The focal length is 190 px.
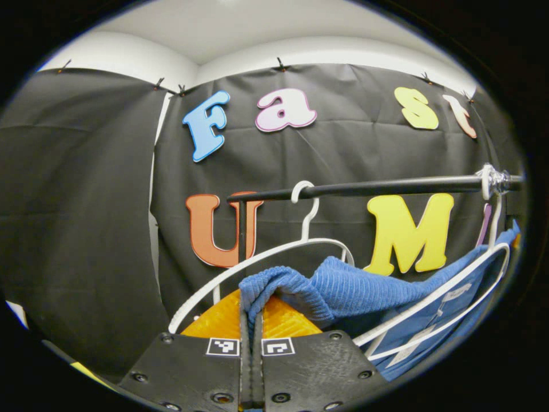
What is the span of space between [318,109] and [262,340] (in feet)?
2.227

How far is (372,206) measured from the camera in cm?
44.9

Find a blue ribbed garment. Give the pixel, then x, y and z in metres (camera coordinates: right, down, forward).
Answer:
[361, 289], at (0.065, 0.067, 0.109)

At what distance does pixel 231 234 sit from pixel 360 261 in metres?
0.412

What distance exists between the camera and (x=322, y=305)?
10.3 centimetres

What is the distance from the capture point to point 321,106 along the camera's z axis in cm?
54.2

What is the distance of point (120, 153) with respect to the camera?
48.7 centimetres

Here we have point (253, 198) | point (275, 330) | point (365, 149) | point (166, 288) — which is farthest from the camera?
point (166, 288)

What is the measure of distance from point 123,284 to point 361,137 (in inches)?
39.23

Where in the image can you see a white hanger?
(449, 312)

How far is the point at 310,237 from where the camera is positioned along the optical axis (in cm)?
50.0

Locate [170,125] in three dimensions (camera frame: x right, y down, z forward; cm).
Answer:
(-46.5, -43.1, 66.2)

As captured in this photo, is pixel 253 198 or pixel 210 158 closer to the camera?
pixel 253 198

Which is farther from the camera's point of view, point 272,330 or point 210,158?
point 210,158

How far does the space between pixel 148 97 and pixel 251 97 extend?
0.516 meters

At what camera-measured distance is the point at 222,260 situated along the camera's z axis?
57.5cm

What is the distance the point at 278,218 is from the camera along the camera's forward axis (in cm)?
53.6

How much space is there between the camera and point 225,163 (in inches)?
23.80

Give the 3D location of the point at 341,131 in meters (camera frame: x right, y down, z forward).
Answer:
(0.221, -0.266, 0.514)

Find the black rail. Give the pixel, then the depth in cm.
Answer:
(389, 187), 15.1 cm
